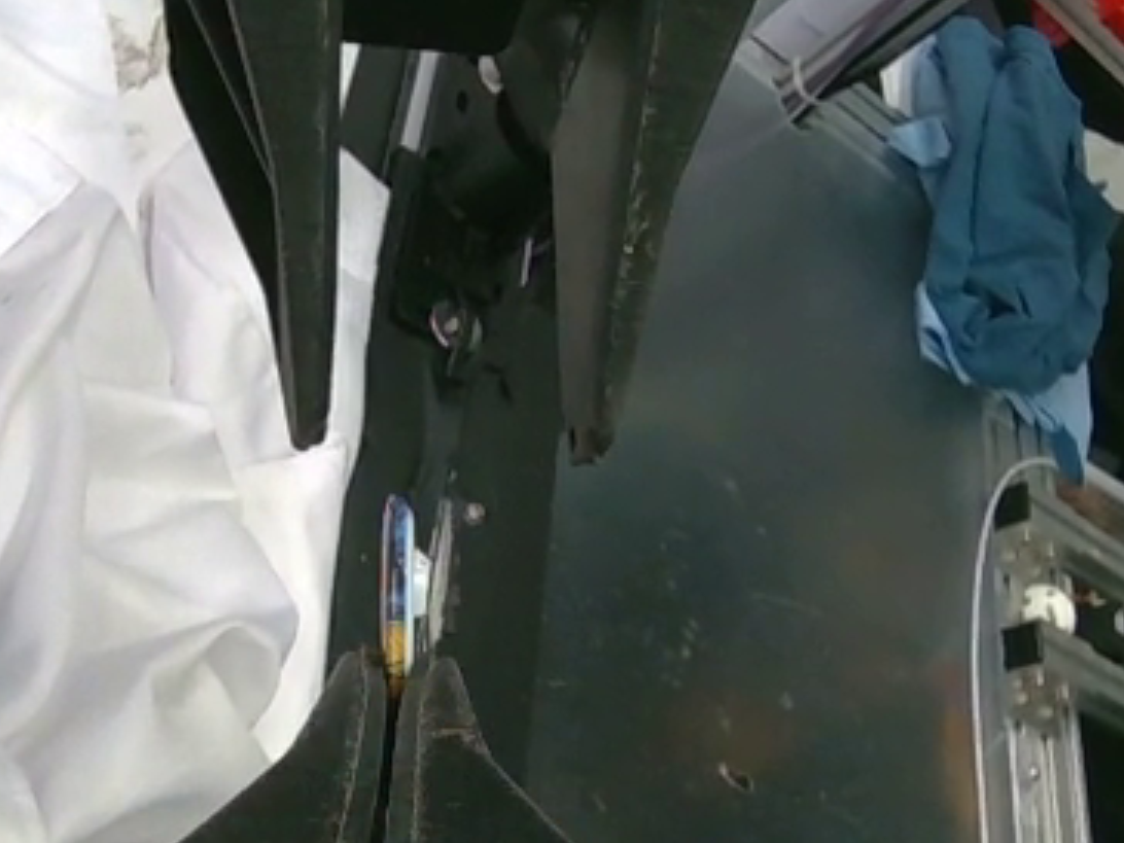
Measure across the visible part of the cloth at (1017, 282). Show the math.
Actual size ≈ 31.4 cm
Endpoints: (983, 28), (1036, 420)
Size in the image = √((1036 - 983)² + (420 - 28)²) = 396 px
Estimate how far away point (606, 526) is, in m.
0.63
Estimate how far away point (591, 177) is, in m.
0.19
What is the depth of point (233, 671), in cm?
37.8
